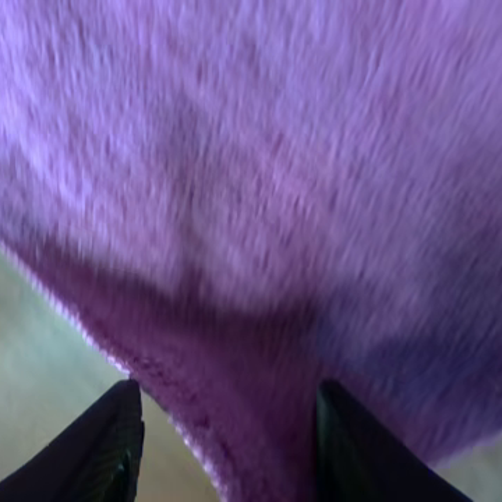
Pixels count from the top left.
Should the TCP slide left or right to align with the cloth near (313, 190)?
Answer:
Right.
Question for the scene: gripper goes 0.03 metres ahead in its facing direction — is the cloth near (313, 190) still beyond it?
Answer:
No.
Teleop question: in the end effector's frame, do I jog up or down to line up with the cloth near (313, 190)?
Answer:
Up.
